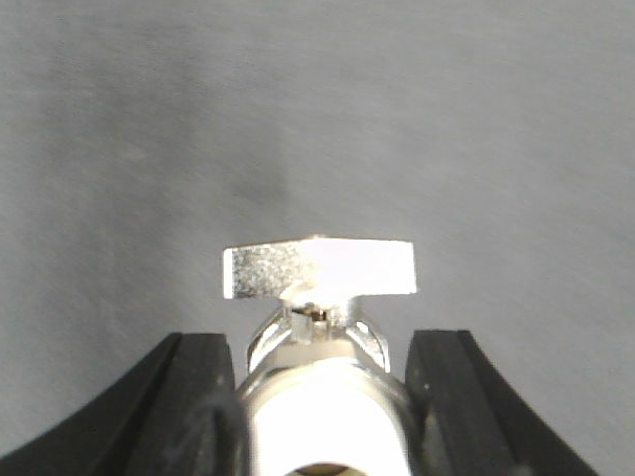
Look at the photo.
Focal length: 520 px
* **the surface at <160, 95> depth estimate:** 28 centimeters
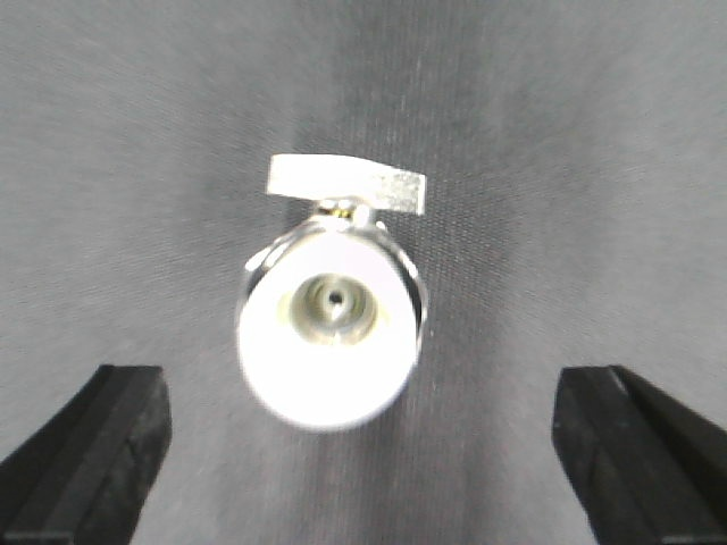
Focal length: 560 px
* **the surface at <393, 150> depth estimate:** 21 centimeters
